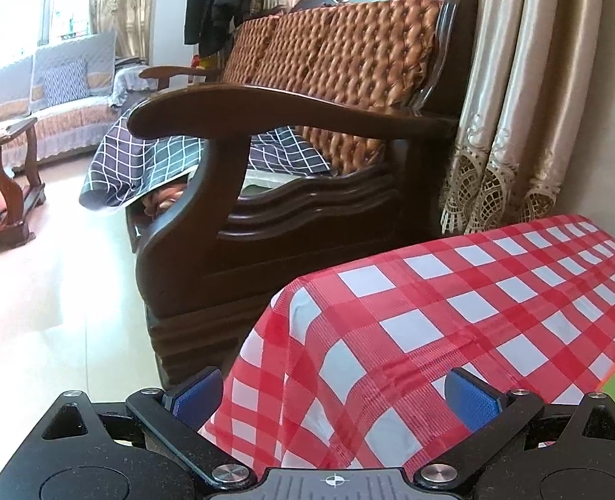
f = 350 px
- Does the surface at (x=114, y=50) lie beyond 5 m of the camera? Format: JSON
- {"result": false}
- What's the camera depth reading for the surface at (x=368, y=230)? I need it in metres. Format: JSON
- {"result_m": 0.683}
- distance from camera to the surface at (x=433, y=30)? I need it in metres. Format: JSON
- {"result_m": 0.591}
- Work out how far the surface at (x=433, y=30) is from the surface at (x=368, y=230). I need it in metres. Format: JSON
- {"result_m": 0.446}
- Is it the surface at (x=188, y=242) or the surface at (x=278, y=280) that's farther from the camera? Format: JSON
- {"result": "surface at (x=278, y=280)"}
- How far from the camera would you say the surface at (x=323, y=249) is? I need it in metres. Format: JSON
- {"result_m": 0.654}
